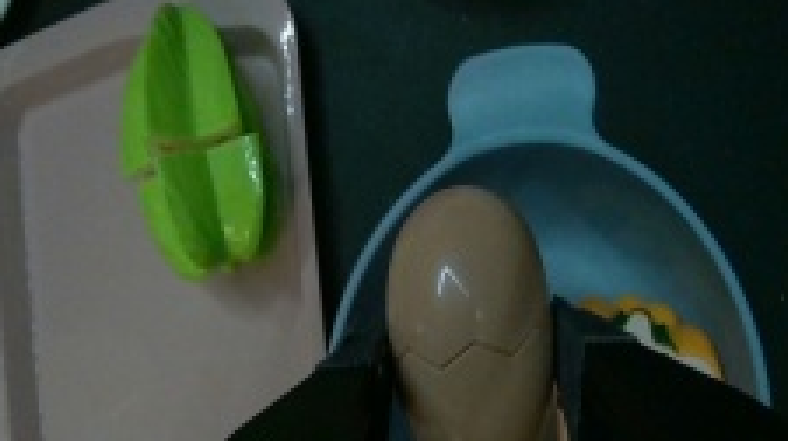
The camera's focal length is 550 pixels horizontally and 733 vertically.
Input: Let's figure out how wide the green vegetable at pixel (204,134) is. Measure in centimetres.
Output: 4.1 cm
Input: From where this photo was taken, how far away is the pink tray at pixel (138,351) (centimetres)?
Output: 22.6 cm
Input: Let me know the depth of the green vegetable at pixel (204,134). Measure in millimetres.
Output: 182 mm
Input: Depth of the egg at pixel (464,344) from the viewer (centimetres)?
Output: 11.5 cm
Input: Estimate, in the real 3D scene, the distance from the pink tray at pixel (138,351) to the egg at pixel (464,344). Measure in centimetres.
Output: 17.3 cm
